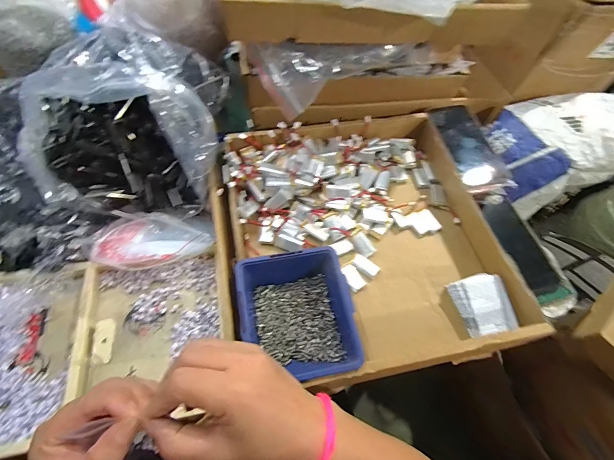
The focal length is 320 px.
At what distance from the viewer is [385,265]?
44.8 cm

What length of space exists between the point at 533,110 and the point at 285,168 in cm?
100.2

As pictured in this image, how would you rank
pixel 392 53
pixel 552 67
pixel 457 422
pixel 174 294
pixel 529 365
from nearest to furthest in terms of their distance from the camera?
pixel 174 294
pixel 392 53
pixel 529 365
pixel 457 422
pixel 552 67

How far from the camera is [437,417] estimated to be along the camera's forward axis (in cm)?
92.1

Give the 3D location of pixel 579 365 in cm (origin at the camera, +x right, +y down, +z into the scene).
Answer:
(56.5, 28.2, 65.5)

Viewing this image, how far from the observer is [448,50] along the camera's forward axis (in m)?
0.50

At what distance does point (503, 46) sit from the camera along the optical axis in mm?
1070

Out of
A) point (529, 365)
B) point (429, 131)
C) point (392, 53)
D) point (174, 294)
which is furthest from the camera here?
point (529, 365)

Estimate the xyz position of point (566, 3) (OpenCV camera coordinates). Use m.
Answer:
(0.722, -0.630, 0.877)

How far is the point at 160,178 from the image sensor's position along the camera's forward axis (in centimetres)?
41.4

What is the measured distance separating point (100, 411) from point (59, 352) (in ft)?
0.69

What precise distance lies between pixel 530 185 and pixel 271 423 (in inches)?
44.97

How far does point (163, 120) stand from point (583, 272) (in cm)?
139.6

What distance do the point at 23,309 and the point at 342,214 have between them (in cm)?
41.5

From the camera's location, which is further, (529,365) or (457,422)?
(457,422)

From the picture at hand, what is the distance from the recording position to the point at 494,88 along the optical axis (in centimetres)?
114.7

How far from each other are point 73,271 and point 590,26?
137.5cm

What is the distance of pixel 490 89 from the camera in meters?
1.15

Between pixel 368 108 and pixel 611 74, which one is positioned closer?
pixel 368 108

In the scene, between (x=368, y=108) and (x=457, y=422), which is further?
(x=457, y=422)

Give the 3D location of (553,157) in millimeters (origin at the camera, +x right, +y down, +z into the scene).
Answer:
(764, -226, 978)

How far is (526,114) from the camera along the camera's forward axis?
3.391 feet

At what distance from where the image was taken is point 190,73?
0.43 m
